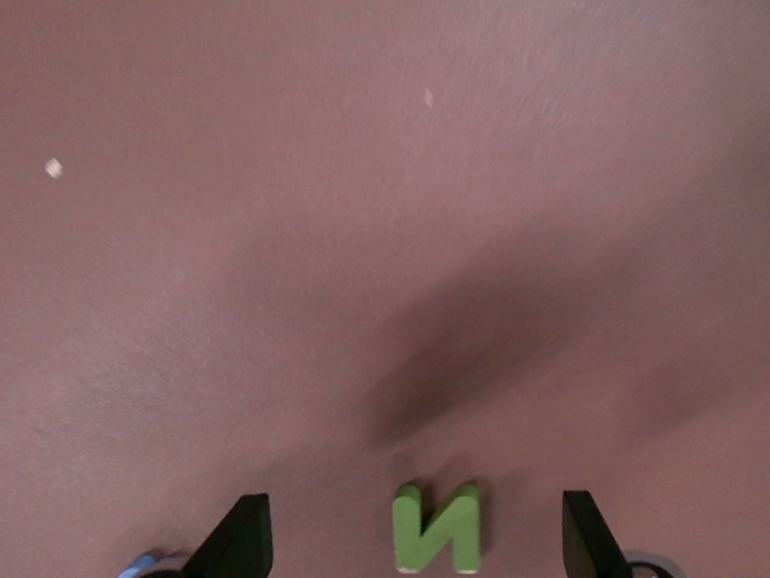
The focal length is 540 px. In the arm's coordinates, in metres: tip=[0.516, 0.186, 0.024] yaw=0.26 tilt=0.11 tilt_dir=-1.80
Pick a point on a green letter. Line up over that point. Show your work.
Green letter: pixel (453, 523)
Going straight down, the gripper lands at: (424, 461)
Error right in the picture ≈ 0.010 m
Error up in the picture ≈ -0.020 m
Picture right, in the arm's axes = (cos(yaw), sin(yaw)) = (cos(0.26), sin(0.26)) = (0.966, 0.257)
Picture up, in the arm's axes = (-sin(yaw), cos(yaw)) = (-0.257, 0.966)
Move = error right × picture right + error up × picture up = 0.010 × (0.966, 0.257) + (-0.020) × (-0.257, 0.966) = (0.015, -0.017) m
New position = tip + move = (0.516, 0.186) + (0.015, -0.017) = (0.531, 0.169) m
Distance to move = √(0.015² + (-0.017)²) = 0.023 m
Lined up before moving (within 0.02 m)? 0.023 ≥ 0.02, so no
